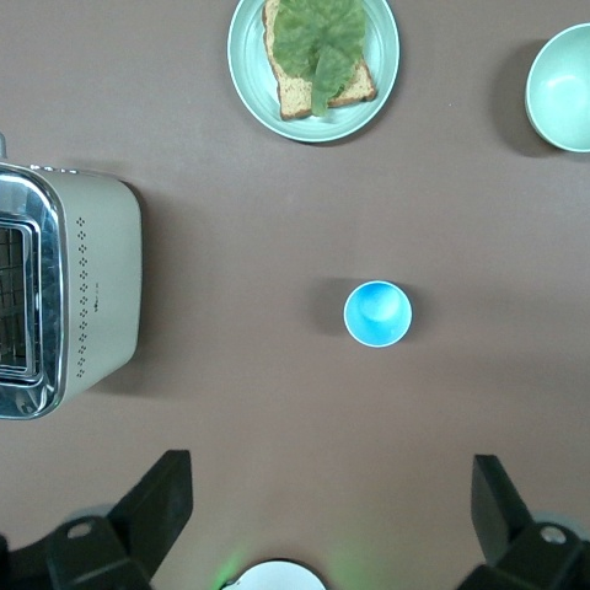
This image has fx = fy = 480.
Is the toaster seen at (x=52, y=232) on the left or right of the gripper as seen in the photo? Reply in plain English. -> Relative to my fingers, the toaster seen at (x=52, y=232) is on my left.
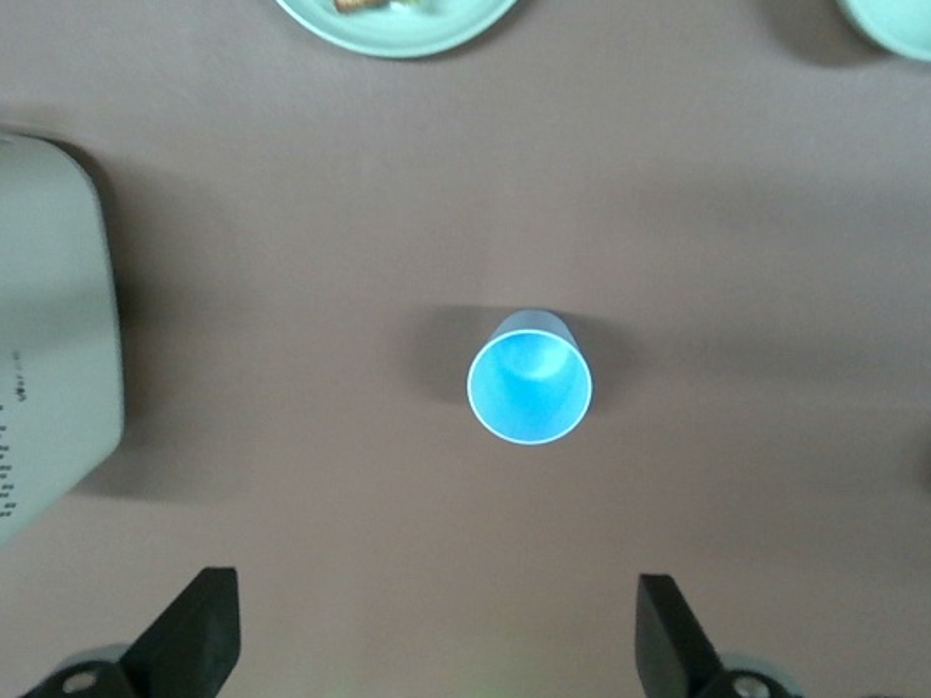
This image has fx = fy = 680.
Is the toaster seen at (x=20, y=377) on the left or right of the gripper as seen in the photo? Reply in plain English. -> Relative to my fingers, the toaster seen at (x=20, y=377) is on my left.
